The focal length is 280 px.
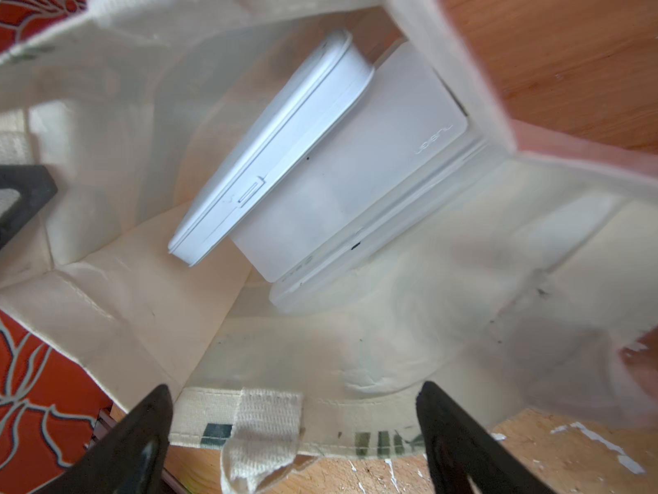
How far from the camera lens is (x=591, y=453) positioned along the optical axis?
19.7 centimetres

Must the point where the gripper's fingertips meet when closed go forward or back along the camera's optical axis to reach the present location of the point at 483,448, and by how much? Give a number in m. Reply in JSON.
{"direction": "back", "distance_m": 0.022}

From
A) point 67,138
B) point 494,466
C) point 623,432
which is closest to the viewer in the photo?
point 494,466

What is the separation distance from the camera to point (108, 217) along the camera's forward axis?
0.631 ft

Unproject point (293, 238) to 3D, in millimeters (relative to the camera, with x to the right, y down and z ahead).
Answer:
(-31, -7, 228)

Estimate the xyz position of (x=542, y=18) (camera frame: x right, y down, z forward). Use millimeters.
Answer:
(210, -212, 298)

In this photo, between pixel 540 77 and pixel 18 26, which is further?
pixel 18 26

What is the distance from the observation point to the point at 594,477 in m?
0.193

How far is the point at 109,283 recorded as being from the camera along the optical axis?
0.184 m

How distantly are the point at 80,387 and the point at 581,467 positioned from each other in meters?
0.682

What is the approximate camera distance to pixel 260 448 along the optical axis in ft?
0.444

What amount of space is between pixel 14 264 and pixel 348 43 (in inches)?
8.87

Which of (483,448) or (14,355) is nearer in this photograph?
(483,448)

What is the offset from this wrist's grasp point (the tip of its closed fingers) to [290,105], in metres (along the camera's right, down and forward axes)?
(-0.010, -0.118, 0.046)

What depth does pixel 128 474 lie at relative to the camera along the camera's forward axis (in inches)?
2.76

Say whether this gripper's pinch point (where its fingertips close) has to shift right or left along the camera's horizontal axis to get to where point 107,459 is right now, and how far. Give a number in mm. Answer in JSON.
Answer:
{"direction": "left", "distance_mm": 42}

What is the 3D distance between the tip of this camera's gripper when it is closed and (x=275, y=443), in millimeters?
62

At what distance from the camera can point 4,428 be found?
0.379 m

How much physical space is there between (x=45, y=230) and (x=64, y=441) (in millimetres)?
521

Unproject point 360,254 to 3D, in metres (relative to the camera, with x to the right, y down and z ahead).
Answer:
(0.023, 0.005, 0.223)

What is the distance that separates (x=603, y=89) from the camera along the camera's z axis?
0.829 ft

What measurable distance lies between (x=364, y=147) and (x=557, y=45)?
0.245m

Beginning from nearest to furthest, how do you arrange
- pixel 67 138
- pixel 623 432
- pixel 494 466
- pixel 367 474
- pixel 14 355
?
pixel 494 466
pixel 67 138
pixel 623 432
pixel 367 474
pixel 14 355

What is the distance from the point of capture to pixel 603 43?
263 mm

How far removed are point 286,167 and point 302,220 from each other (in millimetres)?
64

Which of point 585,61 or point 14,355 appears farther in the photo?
point 14,355

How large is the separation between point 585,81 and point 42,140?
1.335 ft
